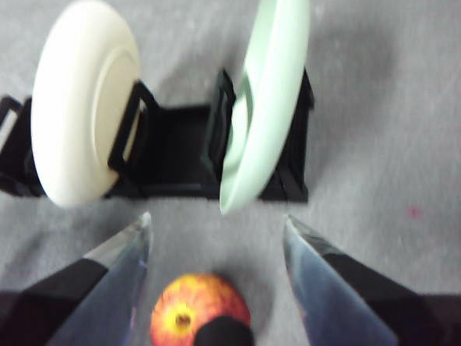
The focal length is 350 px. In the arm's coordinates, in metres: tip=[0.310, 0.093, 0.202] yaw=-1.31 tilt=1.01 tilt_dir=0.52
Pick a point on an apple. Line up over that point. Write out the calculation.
Apple: at (196, 311)
Spot straight below the gripper: (301, 314)
Offset right in the picture ≈ -0.064 m
Offset up in the picture ≈ -0.005 m
Picture right, in the arm's axes = (cos(yaw), sin(yaw)) = (cos(-1.31), sin(-1.31)) = (0.258, -0.966)
Picture up, in the arm's axes = (-sin(yaw), cos(yaw)) = (0.966, 0.258)
Move = offset right × picture right + offset up × picture up = -0.064 × (0.258, -0.966) + (-0.005) × (0.966, 0.258) = (-0.021, 0.061) m
Target = tip + move = (0.310, 0.093) + (-0.021, 0.061) = (0.289, 0.154) m
Distance to move = √((-0.021)² + 0.061²) = 0.065 m
Lined up before moving (within 0.02 m)? 0.065 ≥ 0.02, so no
